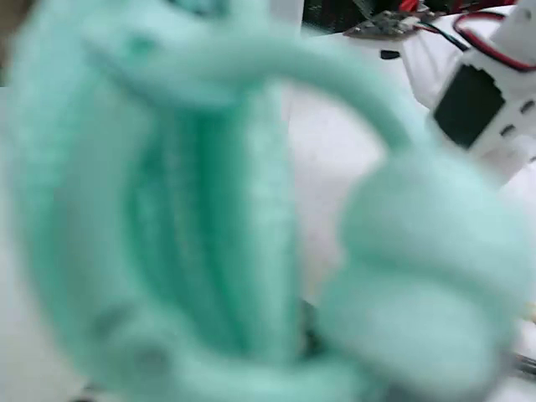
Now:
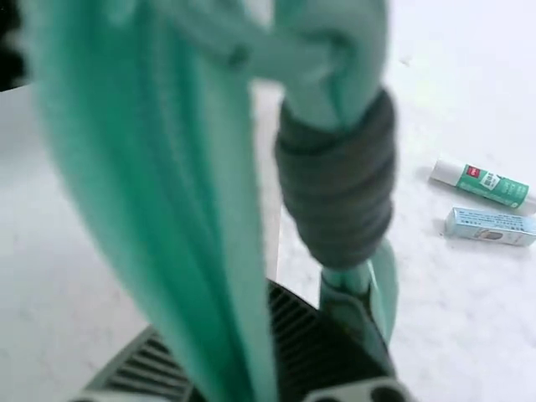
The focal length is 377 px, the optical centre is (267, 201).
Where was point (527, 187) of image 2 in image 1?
out of view
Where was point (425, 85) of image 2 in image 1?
out of view
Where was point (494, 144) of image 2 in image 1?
out of view
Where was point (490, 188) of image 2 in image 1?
out of view
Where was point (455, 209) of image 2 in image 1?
out of view
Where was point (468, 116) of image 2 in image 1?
out of view
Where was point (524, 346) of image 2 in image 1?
out of view
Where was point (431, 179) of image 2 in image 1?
out of view
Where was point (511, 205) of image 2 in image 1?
out of view
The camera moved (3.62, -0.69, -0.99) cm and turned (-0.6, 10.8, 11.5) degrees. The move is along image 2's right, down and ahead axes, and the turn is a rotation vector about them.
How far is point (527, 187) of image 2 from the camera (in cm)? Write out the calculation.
Same point in image 1: out of view, so can't triangulate
Depth by eye ≈ 28.7 cm
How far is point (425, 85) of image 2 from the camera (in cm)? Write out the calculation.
Same point in image 1: out of view, so can't triangulate
Depth by eye ≈ 39.1 cm
